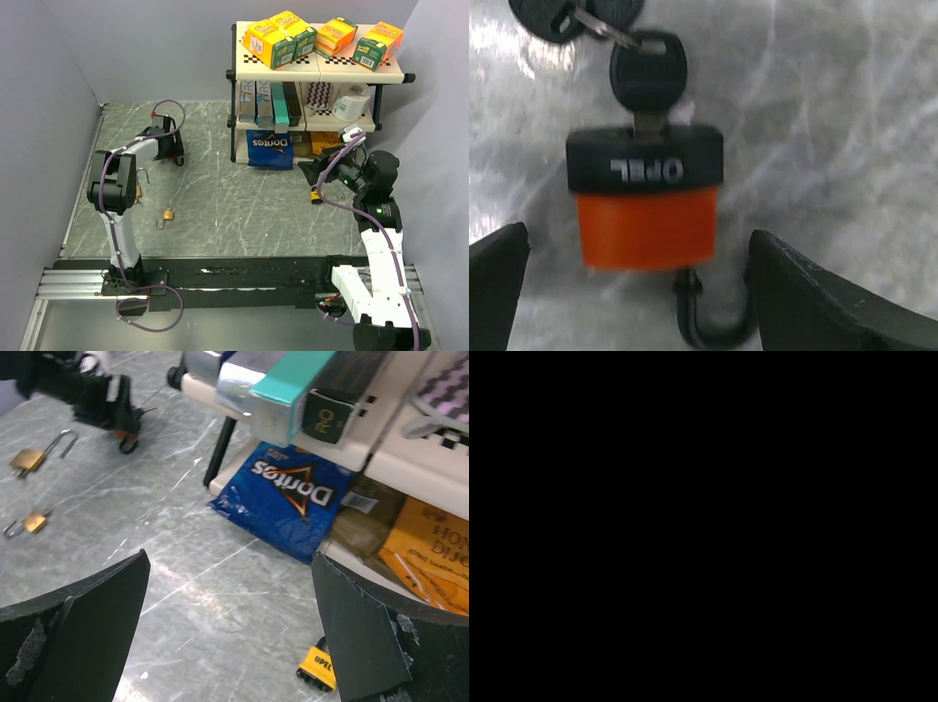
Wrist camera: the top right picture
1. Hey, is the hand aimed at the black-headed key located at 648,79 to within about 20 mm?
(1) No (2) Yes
1
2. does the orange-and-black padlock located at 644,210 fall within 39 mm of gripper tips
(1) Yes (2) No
1
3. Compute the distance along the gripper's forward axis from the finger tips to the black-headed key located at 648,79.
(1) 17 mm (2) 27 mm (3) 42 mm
2
